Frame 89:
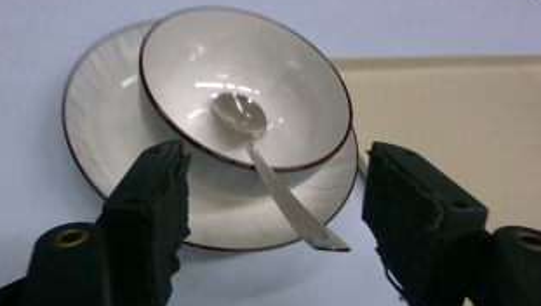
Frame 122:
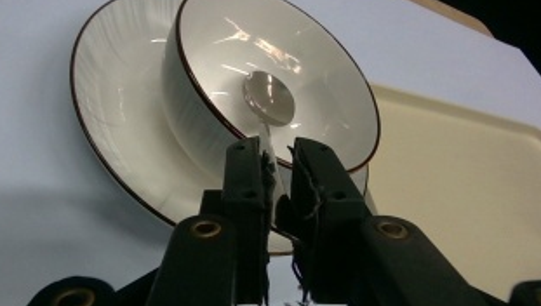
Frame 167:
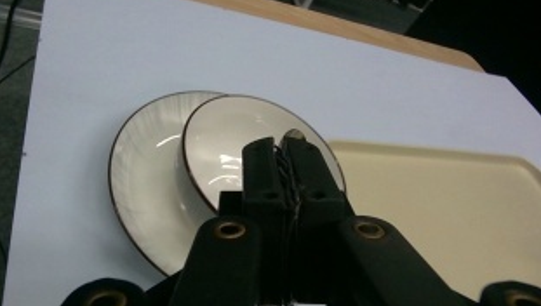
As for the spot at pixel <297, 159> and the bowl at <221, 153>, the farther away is the bowl at <221, 153>.
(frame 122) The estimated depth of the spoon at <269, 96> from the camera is 8.0 in.
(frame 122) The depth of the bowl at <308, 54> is 8.7 in.
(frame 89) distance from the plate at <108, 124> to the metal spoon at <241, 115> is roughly 3.1 in
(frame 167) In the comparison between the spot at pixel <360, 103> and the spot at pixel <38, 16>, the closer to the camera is the spot at pixel <360, 103>.
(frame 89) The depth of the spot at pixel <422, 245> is 3.2 in.
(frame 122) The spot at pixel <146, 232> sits 6.9 in from the camera.
